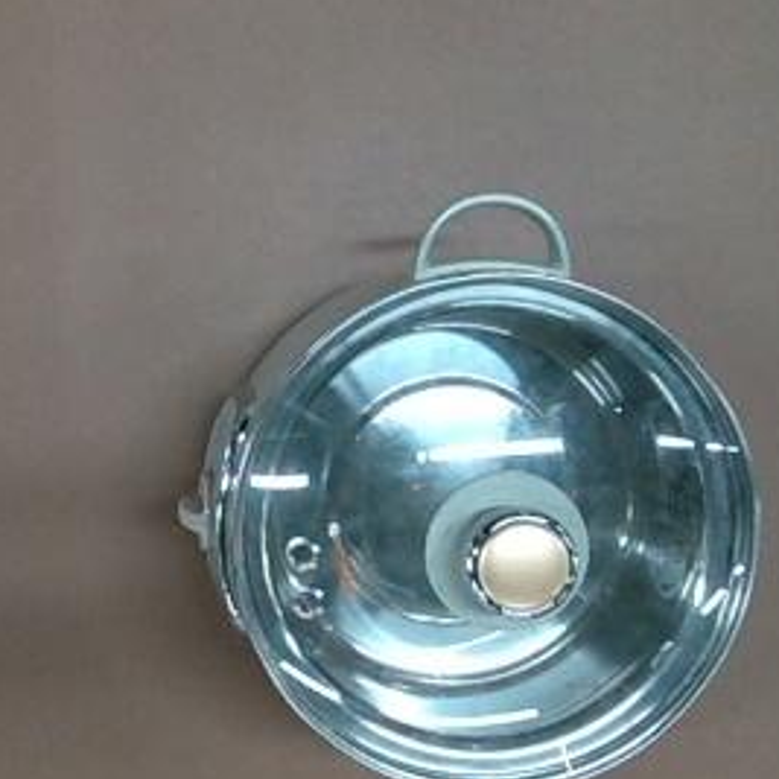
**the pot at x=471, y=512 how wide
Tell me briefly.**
For the pot at x=471, y=512, the width is 26 cm.

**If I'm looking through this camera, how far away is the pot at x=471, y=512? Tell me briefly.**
From where the picture was taken, the pot at x=471, y=512 is about 47 cm away.

